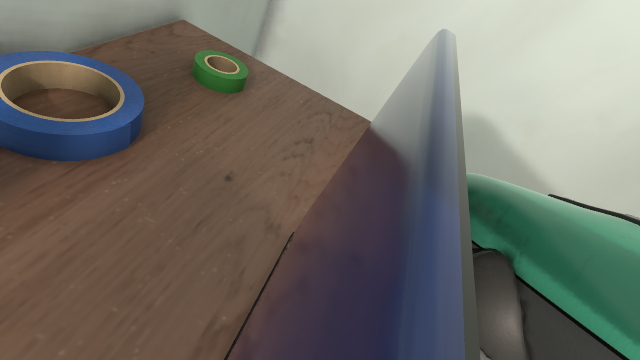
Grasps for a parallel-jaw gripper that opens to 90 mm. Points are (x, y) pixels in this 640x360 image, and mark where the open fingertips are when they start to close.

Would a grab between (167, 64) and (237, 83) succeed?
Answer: No

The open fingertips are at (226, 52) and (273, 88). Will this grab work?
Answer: No

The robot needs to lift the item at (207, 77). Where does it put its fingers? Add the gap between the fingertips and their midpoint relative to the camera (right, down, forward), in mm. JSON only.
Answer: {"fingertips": [[183, 63], [253, 85]], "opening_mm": 83, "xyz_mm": [-120, -125, 431]}

